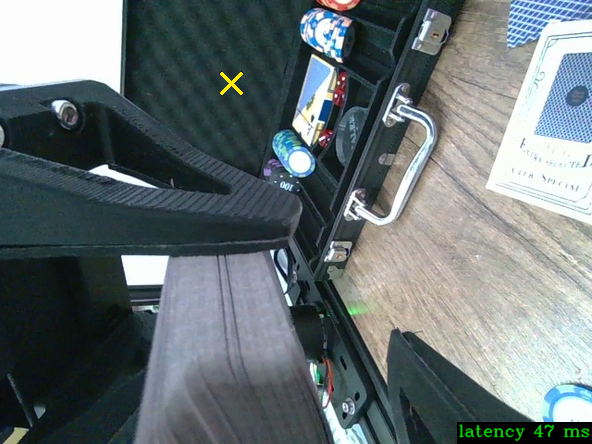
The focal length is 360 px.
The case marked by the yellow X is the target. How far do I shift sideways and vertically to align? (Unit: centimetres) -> 8.9 cm left and 3.6 cm up should do it.
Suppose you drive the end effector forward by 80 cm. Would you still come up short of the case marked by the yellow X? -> No
